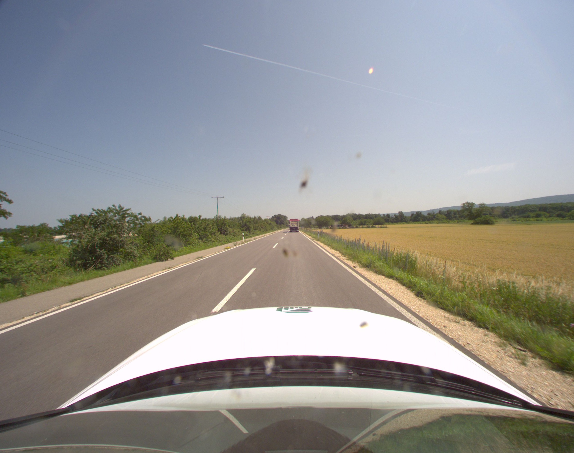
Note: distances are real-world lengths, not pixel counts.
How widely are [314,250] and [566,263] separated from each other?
11.9 meters

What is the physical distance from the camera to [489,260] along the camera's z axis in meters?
11.5

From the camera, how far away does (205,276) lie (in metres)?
6.99

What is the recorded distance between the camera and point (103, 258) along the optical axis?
1003cm

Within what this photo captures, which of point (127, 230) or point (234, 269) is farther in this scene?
point (127, 230)

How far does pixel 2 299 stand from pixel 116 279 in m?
2.69

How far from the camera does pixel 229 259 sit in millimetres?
10615

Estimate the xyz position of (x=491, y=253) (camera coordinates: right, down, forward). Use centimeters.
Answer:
(1282, 180, 1376)

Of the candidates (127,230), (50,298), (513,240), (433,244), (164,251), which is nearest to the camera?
(50,298)

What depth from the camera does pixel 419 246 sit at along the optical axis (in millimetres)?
18700

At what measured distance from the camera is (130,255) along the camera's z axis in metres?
12.3

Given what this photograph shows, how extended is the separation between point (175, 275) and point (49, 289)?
4.13 m

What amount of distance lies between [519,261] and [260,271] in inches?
509

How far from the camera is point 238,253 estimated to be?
1323cm

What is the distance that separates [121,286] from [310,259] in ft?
23.0

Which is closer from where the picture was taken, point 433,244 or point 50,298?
point 50,298

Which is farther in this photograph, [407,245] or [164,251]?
[407,245]

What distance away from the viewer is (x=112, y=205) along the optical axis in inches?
1608

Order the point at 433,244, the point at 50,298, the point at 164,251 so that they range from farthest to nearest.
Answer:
the point at 433,244 → the point at 164,251 → the point at 50,298

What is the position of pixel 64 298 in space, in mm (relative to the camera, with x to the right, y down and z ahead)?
(-6486, 2064, 6151)

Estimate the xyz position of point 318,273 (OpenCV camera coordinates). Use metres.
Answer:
(0.91, 1.53, 6.95)

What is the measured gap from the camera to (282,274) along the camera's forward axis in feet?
23.3

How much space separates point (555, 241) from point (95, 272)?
34.0 m
